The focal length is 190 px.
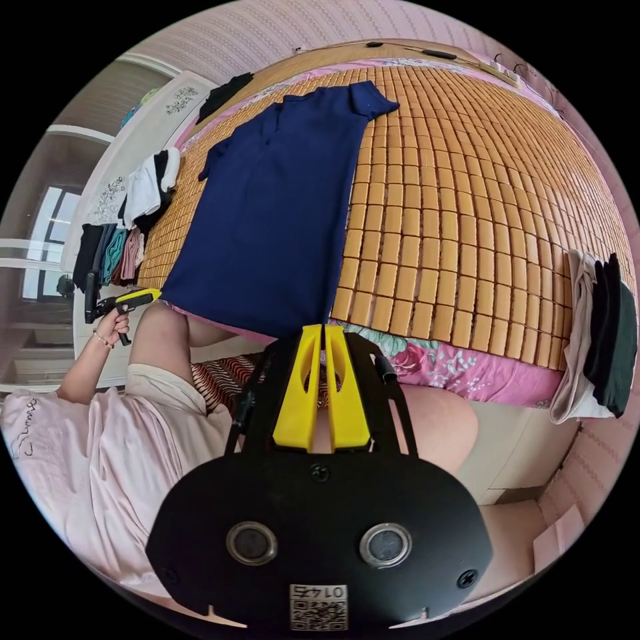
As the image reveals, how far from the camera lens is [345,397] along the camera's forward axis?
0.072 meters

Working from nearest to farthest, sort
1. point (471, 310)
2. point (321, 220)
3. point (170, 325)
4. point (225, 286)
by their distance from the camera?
1. point (471, 310)
2. point (321, 220)
3. point (225, 286)
4. point (170, 325)

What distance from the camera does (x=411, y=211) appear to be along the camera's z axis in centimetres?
17.5

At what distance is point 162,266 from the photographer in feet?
1.378

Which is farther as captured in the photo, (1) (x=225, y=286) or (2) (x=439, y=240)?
(1) (x=225, y=286)

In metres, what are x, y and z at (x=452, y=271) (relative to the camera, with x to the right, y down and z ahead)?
(0.136, -0.058, 0.161)

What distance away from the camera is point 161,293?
1.281 ft

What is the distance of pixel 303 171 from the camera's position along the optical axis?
0.740 ft

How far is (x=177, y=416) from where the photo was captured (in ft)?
0.753

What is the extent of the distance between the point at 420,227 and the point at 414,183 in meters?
0.063

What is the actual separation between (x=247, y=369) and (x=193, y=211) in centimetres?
44.8

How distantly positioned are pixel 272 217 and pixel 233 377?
14.03 inches

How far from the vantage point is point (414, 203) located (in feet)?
0.569

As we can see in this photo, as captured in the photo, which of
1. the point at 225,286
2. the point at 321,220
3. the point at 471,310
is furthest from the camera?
the point at 225,286

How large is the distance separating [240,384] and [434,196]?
1.607ft

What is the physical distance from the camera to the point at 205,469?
0.136 feet

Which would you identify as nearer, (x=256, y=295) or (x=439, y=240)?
(x=439, y=240)

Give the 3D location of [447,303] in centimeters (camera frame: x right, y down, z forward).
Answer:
(12.9, -2.3, 16.4)

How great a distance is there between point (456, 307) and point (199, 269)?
42.1cm

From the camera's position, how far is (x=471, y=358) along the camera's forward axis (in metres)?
0.154

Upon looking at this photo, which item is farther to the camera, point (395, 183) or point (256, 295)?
point (256, 295)

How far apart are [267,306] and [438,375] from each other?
8.93 inches

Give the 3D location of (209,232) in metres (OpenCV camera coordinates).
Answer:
(-0.222, -0.189, 0.309)
